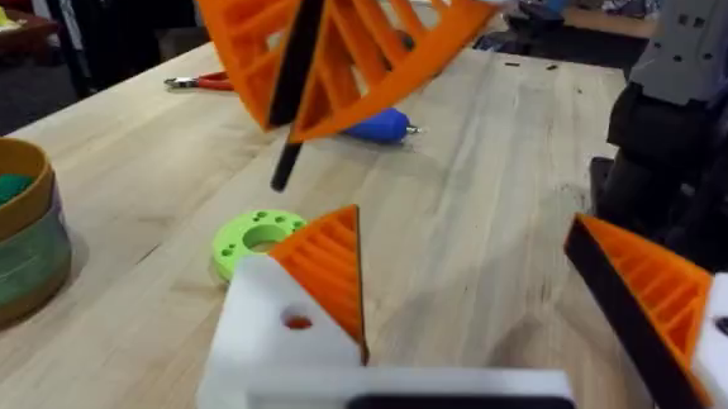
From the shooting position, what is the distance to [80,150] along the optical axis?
55.2cm

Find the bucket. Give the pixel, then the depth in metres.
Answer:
[1, 245], 0.304 metres

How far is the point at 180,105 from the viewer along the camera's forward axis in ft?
2.189

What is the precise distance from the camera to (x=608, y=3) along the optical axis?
1643 millimetres

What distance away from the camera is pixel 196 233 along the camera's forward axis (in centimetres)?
43.5

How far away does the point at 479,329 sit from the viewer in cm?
35.7

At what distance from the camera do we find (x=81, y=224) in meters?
0.439

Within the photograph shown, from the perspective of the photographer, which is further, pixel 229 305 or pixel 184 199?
pixel 184 199

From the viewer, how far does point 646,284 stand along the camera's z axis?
16.9 cm

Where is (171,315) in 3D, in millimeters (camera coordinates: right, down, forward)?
(-149, 86, 355)

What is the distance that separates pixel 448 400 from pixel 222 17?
0.123 meters

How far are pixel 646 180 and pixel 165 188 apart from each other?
1.560ft

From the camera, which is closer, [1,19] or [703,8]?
[703,8]

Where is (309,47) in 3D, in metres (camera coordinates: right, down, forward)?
(-0.017, -0.048, 0.140)

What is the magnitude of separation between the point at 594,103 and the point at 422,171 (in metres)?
0.365

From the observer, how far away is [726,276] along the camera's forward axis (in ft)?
0.523

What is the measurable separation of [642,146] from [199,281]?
1.296ft

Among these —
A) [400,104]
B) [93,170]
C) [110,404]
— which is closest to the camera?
[110,404]
